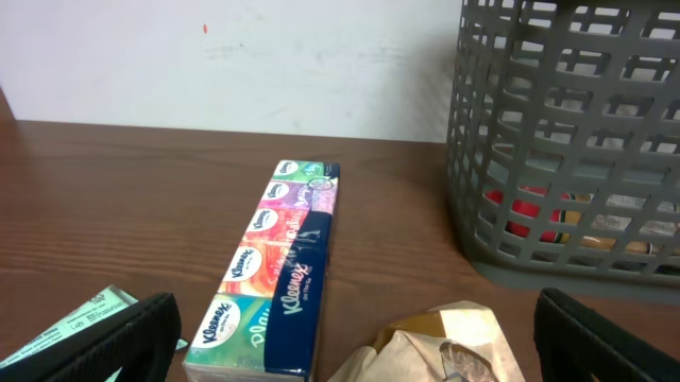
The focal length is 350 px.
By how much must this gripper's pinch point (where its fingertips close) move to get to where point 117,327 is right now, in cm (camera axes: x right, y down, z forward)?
(-4.4, -0.7, -2.8)

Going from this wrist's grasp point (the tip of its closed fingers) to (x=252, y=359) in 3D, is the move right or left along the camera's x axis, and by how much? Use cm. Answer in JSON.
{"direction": "left", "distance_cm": 5.2}

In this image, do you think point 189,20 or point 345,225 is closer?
point 345,225

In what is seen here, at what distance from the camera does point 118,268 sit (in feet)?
1.057

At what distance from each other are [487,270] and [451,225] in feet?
0.278

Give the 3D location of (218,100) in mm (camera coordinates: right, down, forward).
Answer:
(-212, -155, 584)

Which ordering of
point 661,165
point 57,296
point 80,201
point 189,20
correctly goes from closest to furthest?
point 661,165
point 57,296
point 80,201
point 189,20

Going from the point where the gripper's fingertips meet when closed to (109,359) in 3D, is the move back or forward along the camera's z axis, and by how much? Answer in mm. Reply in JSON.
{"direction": "back", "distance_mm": 36}

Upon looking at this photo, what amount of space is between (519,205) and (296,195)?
0.203 metres

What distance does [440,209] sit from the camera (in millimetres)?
441

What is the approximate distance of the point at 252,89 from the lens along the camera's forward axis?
574mm

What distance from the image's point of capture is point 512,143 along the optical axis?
0.258 meters

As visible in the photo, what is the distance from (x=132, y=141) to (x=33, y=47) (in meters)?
0.212

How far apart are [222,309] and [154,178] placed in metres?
0.308

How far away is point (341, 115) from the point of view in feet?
1.953

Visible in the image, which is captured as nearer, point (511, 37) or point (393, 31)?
point (511, 37)

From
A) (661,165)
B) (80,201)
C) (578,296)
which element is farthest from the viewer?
(80,201)

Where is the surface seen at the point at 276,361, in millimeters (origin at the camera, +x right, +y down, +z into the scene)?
(-39, 99, 200)

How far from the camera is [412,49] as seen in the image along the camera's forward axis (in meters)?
0.537

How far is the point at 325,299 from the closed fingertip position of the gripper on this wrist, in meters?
0.220

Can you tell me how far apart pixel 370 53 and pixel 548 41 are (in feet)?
1.205

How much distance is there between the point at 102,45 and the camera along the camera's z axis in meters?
0.539

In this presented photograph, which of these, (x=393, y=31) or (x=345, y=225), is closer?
(x=345, y=225)

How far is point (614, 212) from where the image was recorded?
25.6 centimetres

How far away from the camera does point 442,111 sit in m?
0.591

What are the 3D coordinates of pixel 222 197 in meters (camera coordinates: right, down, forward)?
(-0.152, 0.008, 0.433)

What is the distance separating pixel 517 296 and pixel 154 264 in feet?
1.139
